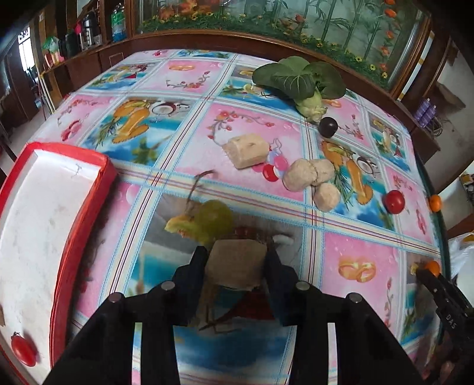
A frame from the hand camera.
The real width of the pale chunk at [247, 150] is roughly 0.039 m.
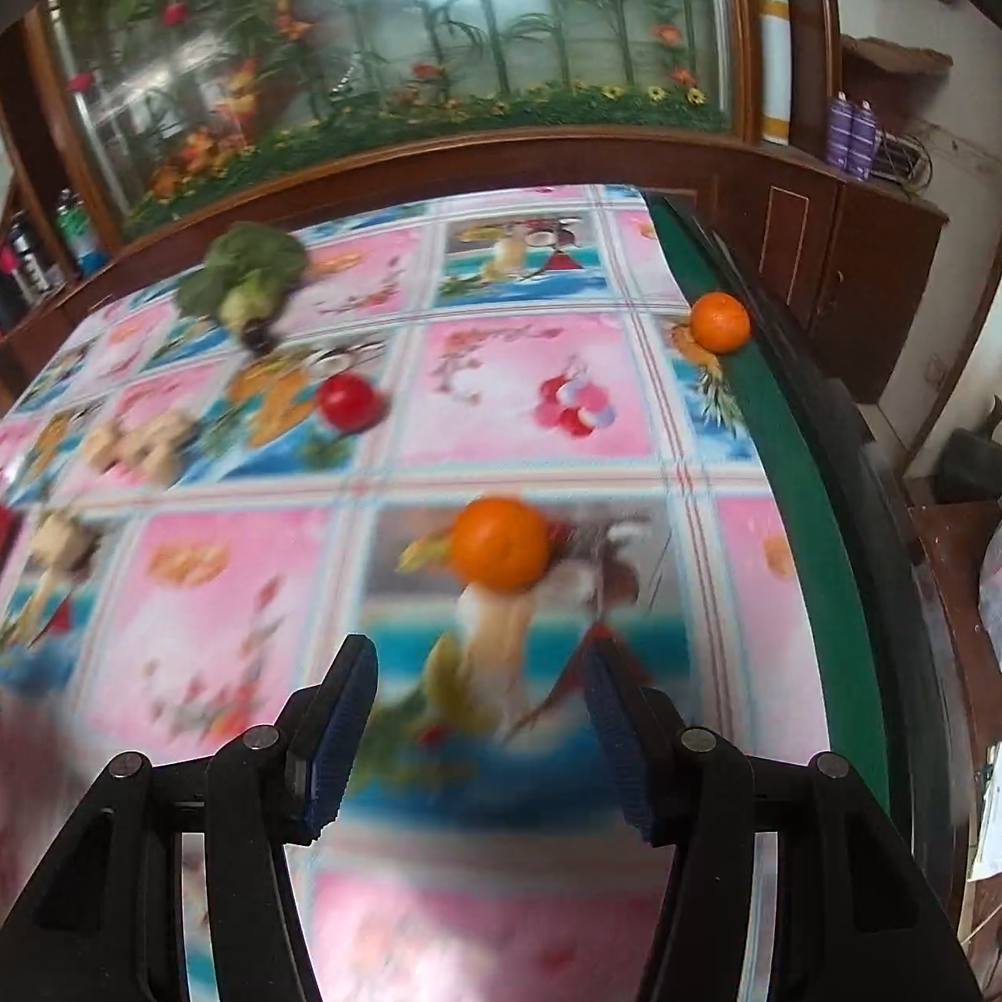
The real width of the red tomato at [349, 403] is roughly 0.029 m.
